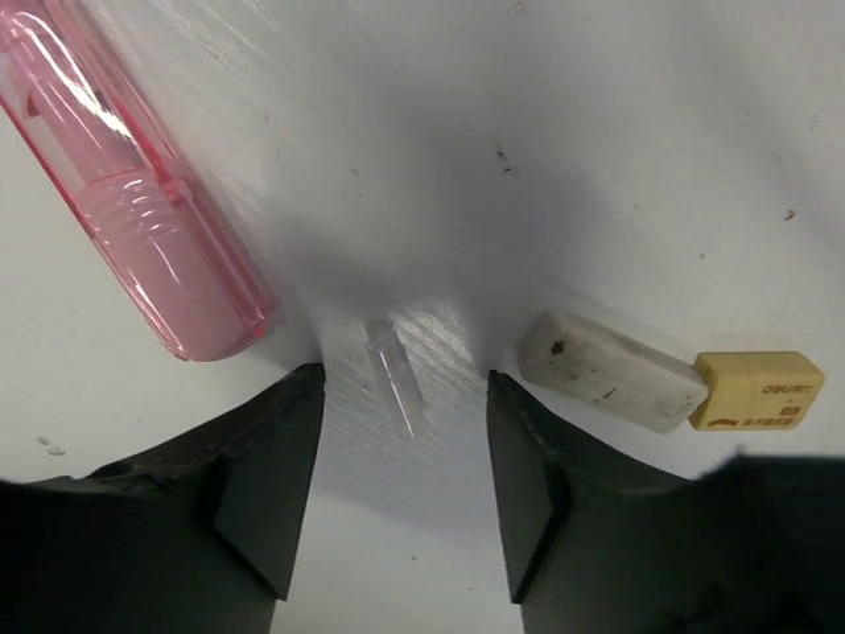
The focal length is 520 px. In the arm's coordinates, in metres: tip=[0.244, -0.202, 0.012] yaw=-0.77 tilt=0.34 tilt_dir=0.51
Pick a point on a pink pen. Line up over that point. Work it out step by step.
Pink pen: at (69, 95)
Where the gripper would land: (401, 376)
Offset right in the image ≈ -0.063 m
Offset up in the image ≈ 0.078 m
Image right, in the arm's axes = (cos(yaw), sin(yaw)) = (cos(-0.77), sin(-0.77)) = (0.718, -0.696)
Image up, in the arm's axes = (-sin(yaw), cos(yaw)) = (0.696, 0.718)
Move = offset right × image right + offset up × image up = -0.063 × (0.718, -0.696) + 0.078 × (0.696, 0.718) = (0.009, 0.100) m
New position = tip + move = (0.244, -0.202) + (0.009, 0.100) = (0.253, -0.102) m
Length of the move = √(0.009² + 0.100²) = 0.100 m
Lined up before moving (within 0.02 m)? 0.100 ≥ 0.02, so no
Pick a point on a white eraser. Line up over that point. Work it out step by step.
White eraser: at (576, 357)
Where the gripper would land: (401, 376)
Offset right in the image ≈ 0.046 m
Offset up in the image ≈ 0.013 m
Image right, in the arm's axes = (cos(yaw), sin(yaw)) = (cos(-0.77), sin(-0.77)) = (0.718, -0.696)
Image up, in the arm's axes = (-sin(yaw), cos(yaw)) = (0.696, 0.718)
Move = offset right × image right + offset up × image up = 0.046 × (0.718, -0.696) + 0.013 × (0.696, 0.718) = (0.042, -0.023) m
New position = tip + move = (0.244, -0.202) + (0.042, -0.023) = (0.286, -0.225) m
Length of the move = √(0.042² + (-0.023)²) = 0.048 m
Lined up before moving (within 0.02 m)? 0.048 ≥ 0.02, so no
